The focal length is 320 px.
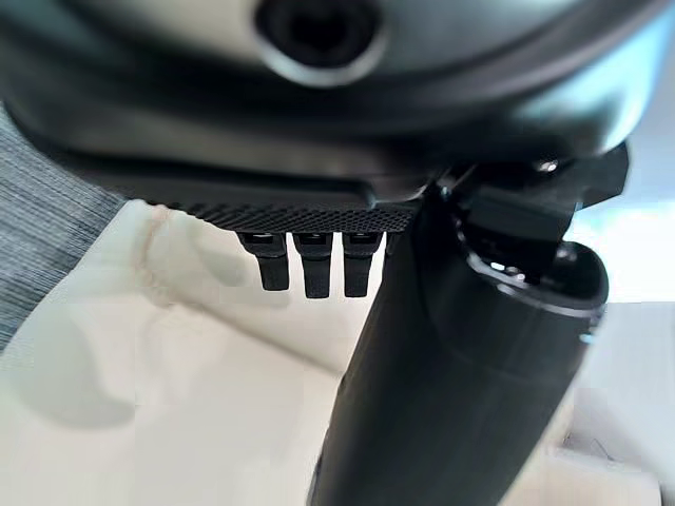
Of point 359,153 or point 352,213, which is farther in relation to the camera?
point 352,213

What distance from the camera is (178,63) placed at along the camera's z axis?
4.6 centimetres

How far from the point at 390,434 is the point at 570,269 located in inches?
2.08

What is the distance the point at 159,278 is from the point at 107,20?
0.837 feet

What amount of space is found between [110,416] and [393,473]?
248 mm

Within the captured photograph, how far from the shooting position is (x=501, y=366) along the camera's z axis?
2.38 inches

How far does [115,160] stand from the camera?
6.0 centimetres

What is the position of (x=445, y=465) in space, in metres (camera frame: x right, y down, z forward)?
(0.021, 0.046, 0.073)

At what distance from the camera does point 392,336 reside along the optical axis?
7.4 centimetres

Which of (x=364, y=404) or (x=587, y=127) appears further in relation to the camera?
(x=364, y=404)

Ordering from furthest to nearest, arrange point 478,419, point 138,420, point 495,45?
point 138,420 → point 478,419 → point 495,45

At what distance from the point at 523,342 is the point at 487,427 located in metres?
0.02

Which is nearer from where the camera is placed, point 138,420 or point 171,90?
point 171,90

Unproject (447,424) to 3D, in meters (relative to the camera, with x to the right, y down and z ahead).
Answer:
(0.021, 0.035, 0.070)

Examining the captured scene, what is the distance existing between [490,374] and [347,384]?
4.4cm

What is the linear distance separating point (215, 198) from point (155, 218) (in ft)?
0.78

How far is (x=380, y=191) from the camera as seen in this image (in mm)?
67

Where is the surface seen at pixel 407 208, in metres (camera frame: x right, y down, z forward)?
(0.015, -0.015, 0.084)

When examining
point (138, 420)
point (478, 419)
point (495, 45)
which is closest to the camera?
point (495, 45)

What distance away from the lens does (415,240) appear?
6.8cm

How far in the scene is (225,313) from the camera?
282 mm

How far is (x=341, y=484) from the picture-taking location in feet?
0.29

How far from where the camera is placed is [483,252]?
6.3 cm
